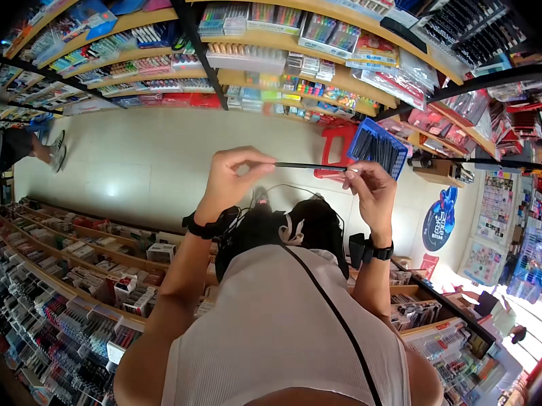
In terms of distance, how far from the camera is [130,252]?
107.6 cm

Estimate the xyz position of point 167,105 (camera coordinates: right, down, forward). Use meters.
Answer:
(-0.693, -0.668, 1.172)

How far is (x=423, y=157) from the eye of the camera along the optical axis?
1.345 m

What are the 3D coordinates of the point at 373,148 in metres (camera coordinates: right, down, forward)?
(0.554, -0.302, 1.013)

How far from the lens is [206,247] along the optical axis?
1.224ft

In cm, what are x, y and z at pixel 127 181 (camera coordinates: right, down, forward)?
(-113.9, -18.7, 137.2)

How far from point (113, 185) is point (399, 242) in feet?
8.639

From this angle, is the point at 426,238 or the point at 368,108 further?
the point at 426,238

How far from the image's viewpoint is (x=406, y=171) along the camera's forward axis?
152.6 cm

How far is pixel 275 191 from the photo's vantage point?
4.705 feet

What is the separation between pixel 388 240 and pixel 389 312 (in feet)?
0.592

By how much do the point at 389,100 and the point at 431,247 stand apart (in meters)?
1.869

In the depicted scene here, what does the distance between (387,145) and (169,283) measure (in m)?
1.178

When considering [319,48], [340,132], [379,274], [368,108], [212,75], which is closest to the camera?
[379,274]

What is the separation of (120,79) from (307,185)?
1422 mm

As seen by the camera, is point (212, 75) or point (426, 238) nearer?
point (212, 75)

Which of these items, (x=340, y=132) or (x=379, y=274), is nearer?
(x=379, y=274)

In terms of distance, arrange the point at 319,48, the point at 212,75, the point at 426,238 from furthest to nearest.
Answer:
the point at 426,238 > the point at 212,75 > the point at 319,48

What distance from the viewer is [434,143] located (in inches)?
47.02

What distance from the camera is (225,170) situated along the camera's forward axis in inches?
12.31

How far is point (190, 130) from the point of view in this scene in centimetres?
129.2

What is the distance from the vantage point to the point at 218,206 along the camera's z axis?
13.24 inches

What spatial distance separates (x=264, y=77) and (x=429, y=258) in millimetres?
2415
